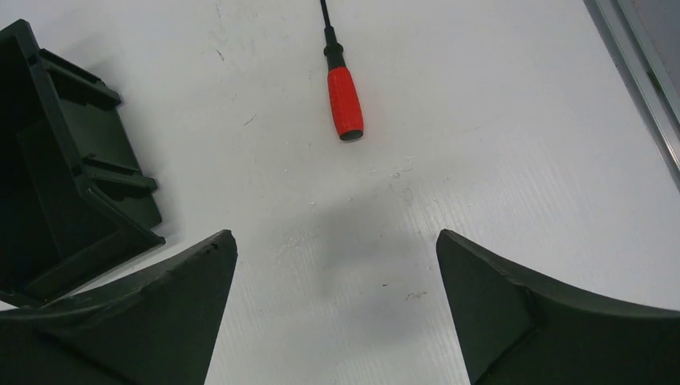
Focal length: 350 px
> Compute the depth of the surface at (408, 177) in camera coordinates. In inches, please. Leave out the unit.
10.7
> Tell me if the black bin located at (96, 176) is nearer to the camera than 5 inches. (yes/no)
no
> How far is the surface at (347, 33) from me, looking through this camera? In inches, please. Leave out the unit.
11.5
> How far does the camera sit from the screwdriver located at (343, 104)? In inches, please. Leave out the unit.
10.3
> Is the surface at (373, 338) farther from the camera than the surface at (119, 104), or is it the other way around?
surface at (119, 104)
